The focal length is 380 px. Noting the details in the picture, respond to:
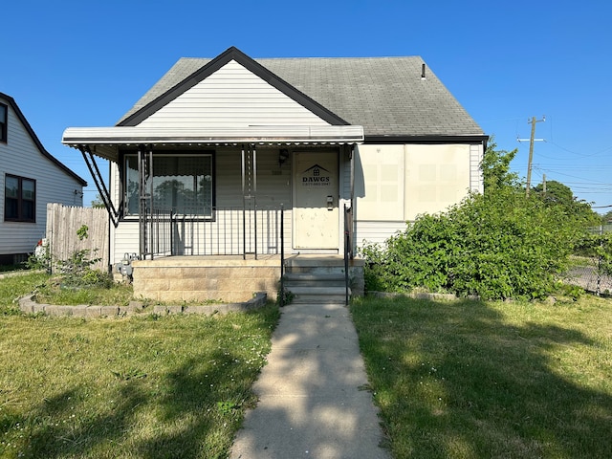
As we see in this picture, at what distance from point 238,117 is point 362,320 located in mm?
5189

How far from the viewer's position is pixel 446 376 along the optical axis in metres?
3.37

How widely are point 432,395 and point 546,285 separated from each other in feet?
15.5

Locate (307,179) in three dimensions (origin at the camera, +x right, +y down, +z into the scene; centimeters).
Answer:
(3, -112, 841)

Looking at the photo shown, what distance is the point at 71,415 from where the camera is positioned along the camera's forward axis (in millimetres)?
2719

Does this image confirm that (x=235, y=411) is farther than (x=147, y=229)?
No

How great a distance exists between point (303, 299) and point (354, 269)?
44.3 inches

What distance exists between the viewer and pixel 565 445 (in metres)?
2.38

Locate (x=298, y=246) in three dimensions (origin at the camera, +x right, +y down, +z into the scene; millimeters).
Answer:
(-160, 374, 8383)

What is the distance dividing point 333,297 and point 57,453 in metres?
4.37

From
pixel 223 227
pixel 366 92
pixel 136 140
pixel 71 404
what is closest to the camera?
pixel 71 404

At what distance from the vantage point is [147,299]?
21.4 feet

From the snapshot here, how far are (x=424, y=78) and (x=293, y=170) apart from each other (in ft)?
18.3

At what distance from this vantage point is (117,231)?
327 inches

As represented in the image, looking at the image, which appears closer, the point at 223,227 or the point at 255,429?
the point at 255,429

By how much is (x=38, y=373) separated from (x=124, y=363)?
0.72m

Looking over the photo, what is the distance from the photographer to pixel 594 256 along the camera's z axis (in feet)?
26.4

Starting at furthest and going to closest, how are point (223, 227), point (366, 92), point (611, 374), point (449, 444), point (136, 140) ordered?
1. point (366, 92)
2. point (223, 227)
3. point (136, 140)
4. point (611, 374)
5. point (449, 444)

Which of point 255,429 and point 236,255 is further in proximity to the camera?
point 236,255

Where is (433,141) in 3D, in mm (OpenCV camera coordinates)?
(2889, -2002, 8500)

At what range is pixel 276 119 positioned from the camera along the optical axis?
8.03 meters

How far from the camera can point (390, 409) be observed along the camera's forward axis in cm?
281

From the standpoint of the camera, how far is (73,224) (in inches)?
396
